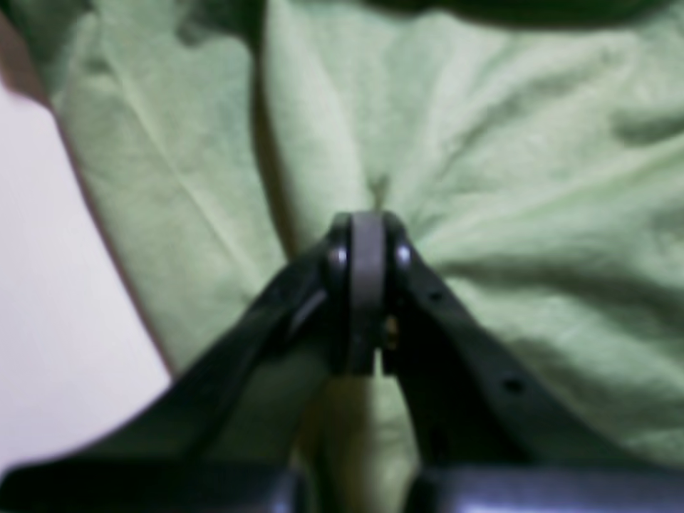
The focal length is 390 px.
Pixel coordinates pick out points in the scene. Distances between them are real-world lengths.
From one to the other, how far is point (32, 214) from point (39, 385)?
5.4 cm

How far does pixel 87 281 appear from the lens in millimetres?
127

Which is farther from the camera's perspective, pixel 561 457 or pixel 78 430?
pixel 78 430

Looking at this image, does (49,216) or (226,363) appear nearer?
(226,363)

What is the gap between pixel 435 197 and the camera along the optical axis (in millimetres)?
149

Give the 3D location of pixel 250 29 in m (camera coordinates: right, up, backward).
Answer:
(-0.035, 0.087, -0.151)

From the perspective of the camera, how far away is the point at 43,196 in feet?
0.42

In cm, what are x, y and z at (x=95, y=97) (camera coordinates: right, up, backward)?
(-8.7, 5.6, -14.0)

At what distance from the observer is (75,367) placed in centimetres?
12.3

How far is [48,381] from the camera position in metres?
0.12

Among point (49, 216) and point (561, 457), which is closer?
point (561, 457)

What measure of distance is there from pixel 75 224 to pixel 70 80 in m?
0.05

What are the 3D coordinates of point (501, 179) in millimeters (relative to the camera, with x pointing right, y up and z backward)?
(65, 31, -155)

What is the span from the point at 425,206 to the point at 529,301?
2.19 inches

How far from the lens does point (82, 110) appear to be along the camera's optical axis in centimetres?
13.8

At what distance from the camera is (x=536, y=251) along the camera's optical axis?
142 mm

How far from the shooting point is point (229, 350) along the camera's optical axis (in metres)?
0.07

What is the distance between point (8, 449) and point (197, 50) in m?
0.15

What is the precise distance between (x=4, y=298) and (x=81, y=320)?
2.4 cm

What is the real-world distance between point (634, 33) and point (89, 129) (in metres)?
0.23

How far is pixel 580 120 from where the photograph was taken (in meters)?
0.16
